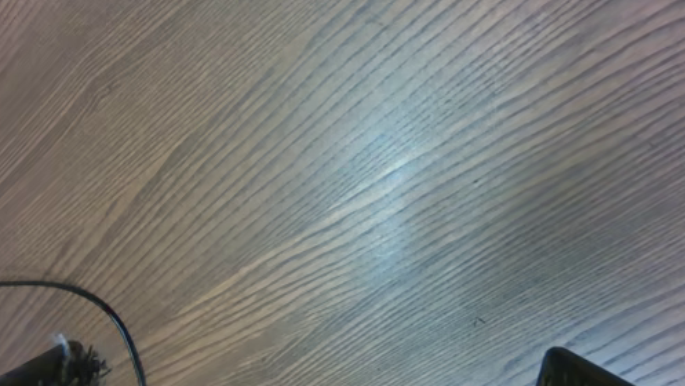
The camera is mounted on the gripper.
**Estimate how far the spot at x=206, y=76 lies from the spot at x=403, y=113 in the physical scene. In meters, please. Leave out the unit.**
0.17

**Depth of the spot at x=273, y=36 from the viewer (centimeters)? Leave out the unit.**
35

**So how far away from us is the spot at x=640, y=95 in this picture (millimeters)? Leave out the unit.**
295

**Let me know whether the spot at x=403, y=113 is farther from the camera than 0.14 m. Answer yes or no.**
yes

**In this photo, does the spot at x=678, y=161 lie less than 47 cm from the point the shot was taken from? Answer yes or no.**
yes

